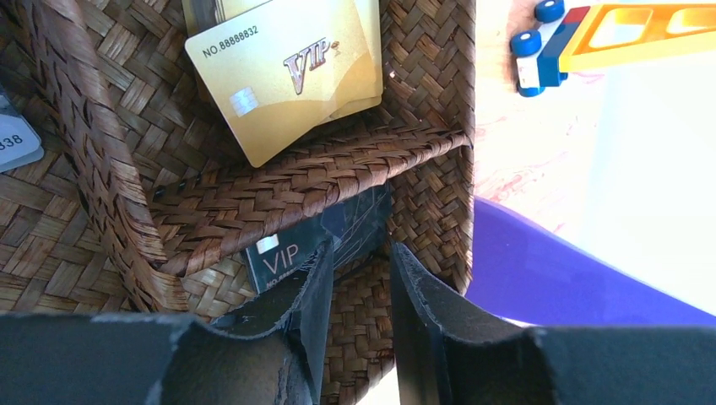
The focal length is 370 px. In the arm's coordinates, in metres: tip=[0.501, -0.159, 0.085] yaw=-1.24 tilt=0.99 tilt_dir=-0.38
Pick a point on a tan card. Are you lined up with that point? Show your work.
Tan card: pixel (282, 61)
Going straight down, the gripper lands at: (292, 226)
Gap right in the image ~ -0.010 m
Gap up in the image ~ 0.075 m
Image right, in the arm's axes = (cos(yaw), sin(yaw)) = (cos(-1.24), sin(-1.24)) = (0.325, -0.946)
Image up, in the arm's axes = (-sin(yaw), cos(yaw)) = (0.946, 0.325)
Move = gap right * image right + gap up * image up = -0.010 * (0.325, -0.946) + 0.075 * (0.946, 0.325) = (0.068, 0.034) m
New position = tip + move = (0.501, -0.159) + (0.068, 0.034) = (0.569, -0.125) m
Length of the move = sqrt(0.068**2 + 0.034**2) = 0.076 m
Lined up (within 0.02 m)? 0.076 >= 0.02, so no
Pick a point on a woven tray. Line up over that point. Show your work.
Woven tray: pixel (175, 198)
Going straight down, the gripper lands at: (292, 226)
Gap right in the image ~ -0.054 m
Gap up in the image ~ 0.021 m
Image right, in the arm's axes = (cos(yaw), sin(yaw)) = (cos(-1.24), sin(-1.24)) = (0.325, -0.946)
Image up, in the arm's axes = (-sin(yaw), cos(yaw)) = (0.946, 0.325)
Move = gap right * image right + gap up * image up = -0.054 * (0.325, -0.946) + 0.021 * (0.946, 0.325) = (0.002, 0.058) m
New position = tip + move = (0.501, -0.159) + (0.002, 0.058) = (0.503, -0.101) m
Length of the move = sqrt(0.002**2 + 0.058**2) = 0.058 m
Already lined up (within 0.02 m)? 0.058 >= 0.02, so no
